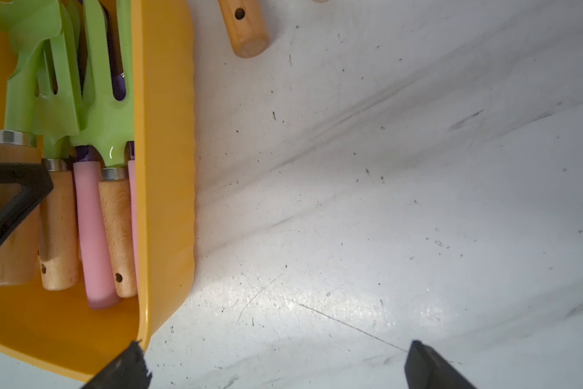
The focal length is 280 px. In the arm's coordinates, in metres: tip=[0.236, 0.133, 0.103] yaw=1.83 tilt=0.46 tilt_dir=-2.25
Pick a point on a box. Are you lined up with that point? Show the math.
Box: pixel (164, 120)
Going straight down, the gripper lands at: (323, 270)
Error right in the image ≈ -0.078 m
Error up in the image ≈ 0.083 m
Image right, in the arm's axes = (cos(yaw), sin(yaw)) = (cos(1.83), sin(1.83)) = (-0.256, 0.967)
Image up, in the arm's axes = (-sin(yaw), cos(yaw)) = (-0.967, -0.256)
Move = error right × image right + error up × image up = -0.078 × (-0.256, 0.967) + 0.083 × (-0.967, -0.256) = (-0.060, -0.097) m
New position = tip + move = (0.236, 0.133) + (-0.060, -0.097) = (0.176, 0.036) m
Distance to move = √((-0.060)² + (-0.097)²) = 0.114 m
Lined up (within 0.02 m)? 0.114 ≥ 0.02, so no
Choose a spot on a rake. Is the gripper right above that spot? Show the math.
Rake: pixel (24, 32)
Going straight down, the gripper lands at: (323, 270)
Error right in the image ≈ -0.192 m
Error up in the image ≈ 0.140 m
Image right, in the arm's axes = (cos(yaw), sin(yaw)) = (cos(1.83), sin(1.83)) = (-0.256, 0.967)
Image up, in the arm's axes = (-sin(yaw), cos(yaw)) = (-0.967, -0.256)
Move = error right × image right + error up × image up = -0.192 × (-0.256, 0.967) + 0.140 × (-0.967, -0.256) = (-0.086, -0.222) m
New position = tip + move = (0.236, 0.133) + (-0.086, -0.222) = (0.150, -0.089) m
Distance to move = √((-0.086)² + (-0.222)²) = 0.238 m
Lined up (within 0.02 m)? 0.238 ≥ 0.02, so no
